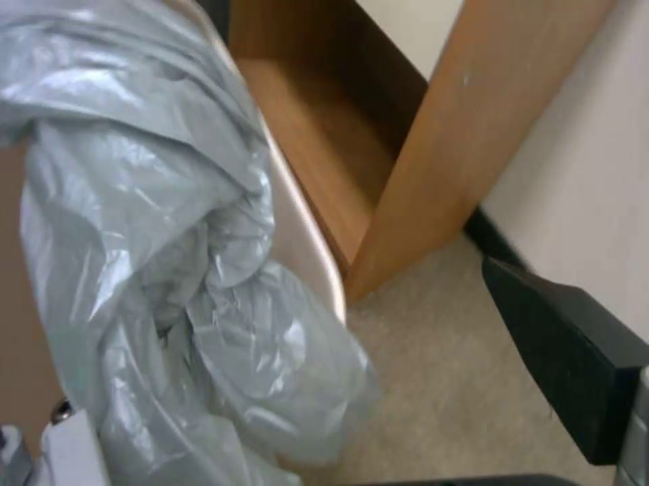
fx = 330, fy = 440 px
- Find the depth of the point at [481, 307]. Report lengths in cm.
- 59.2cm.
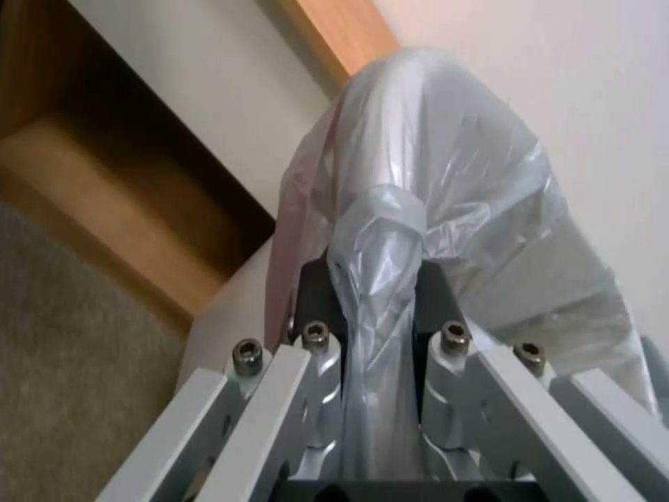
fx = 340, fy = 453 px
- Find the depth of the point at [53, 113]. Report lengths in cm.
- 48.8cm.
